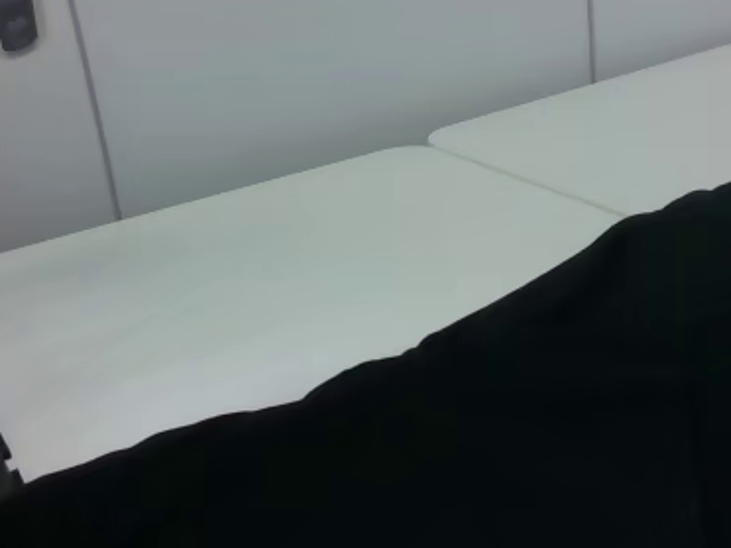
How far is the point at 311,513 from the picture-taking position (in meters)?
0.426

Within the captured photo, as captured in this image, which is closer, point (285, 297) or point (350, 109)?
point (285, 297)

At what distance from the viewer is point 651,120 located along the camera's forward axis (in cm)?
82.7

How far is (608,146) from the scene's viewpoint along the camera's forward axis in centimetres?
78.7

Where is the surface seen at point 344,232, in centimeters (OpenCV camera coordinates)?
(-1.2, -2.4, 70.0)

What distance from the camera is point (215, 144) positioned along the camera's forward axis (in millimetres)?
832

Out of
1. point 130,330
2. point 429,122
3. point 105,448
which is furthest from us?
point 429,122

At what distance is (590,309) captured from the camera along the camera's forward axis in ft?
1.822

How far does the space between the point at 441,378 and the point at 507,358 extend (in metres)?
0.032

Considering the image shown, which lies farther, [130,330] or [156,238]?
[156,238]

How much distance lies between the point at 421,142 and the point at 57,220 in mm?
279

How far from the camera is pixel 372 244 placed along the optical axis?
67.7cm

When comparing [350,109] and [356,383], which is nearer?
[356,383]

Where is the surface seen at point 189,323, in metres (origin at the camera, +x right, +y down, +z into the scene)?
(-0.090, 0.025, 0.605)

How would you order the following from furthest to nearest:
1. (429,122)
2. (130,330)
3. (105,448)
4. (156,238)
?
1. (429,122)
2. (156,238)
3. (130,330)
4. (105,448)

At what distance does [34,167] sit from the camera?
30.85 inches

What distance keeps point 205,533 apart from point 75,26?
0.450m

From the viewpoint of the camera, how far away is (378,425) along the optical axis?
0.478 metres

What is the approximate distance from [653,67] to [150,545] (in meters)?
0.676

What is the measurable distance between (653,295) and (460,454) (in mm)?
158

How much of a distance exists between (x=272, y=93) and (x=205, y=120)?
0.172ft

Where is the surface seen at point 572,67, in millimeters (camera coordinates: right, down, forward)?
(165, -164, 944)

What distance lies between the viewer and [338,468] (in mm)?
452
